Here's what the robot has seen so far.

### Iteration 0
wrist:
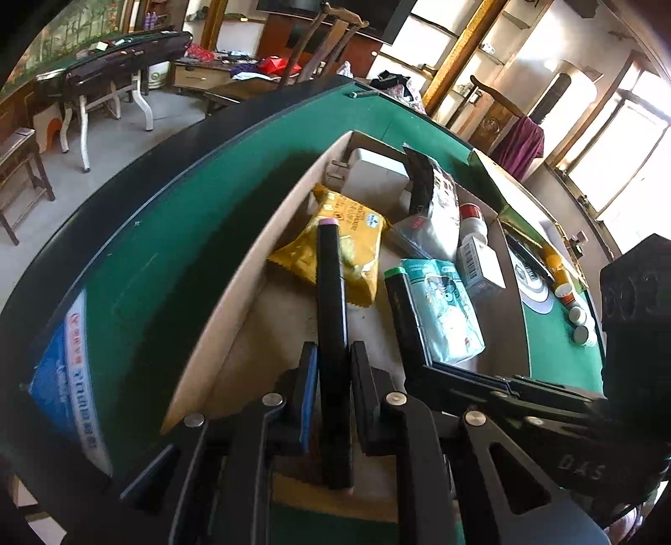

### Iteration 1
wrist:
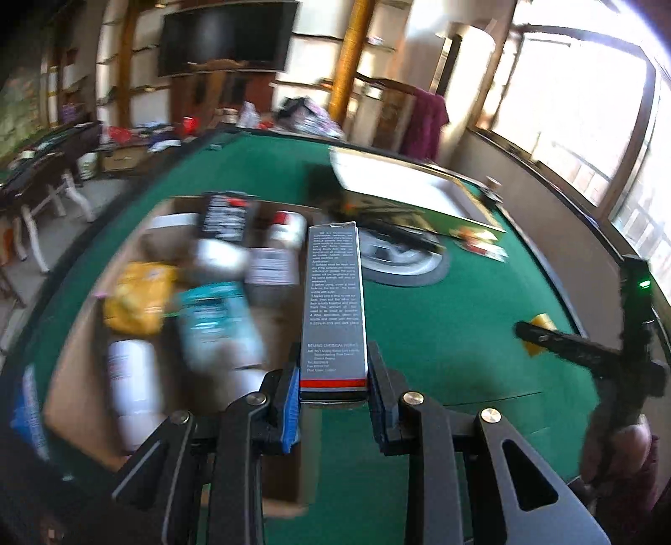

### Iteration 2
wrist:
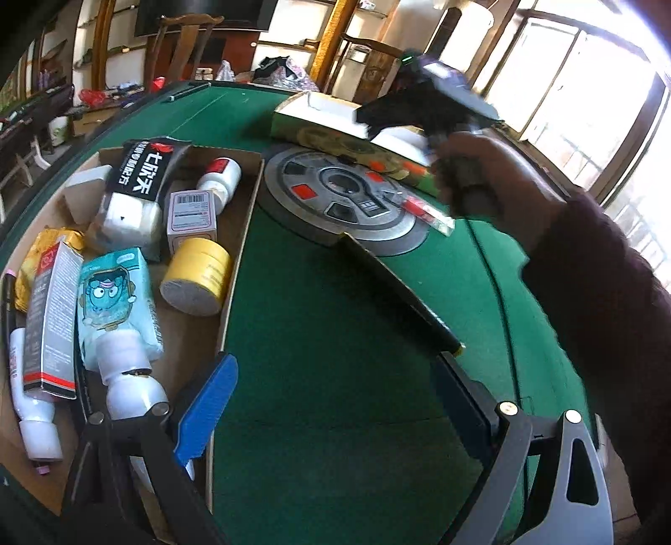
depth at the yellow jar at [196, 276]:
0.130 metres.
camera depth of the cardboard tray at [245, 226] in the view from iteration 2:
0.166 metres.
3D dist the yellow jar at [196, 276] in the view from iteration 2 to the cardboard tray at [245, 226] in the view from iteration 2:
0.053 metres.
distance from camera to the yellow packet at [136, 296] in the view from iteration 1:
0.183 metres.
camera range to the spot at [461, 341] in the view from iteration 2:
0.217 metres.
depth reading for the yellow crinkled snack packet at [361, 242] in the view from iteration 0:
0.158 metres.
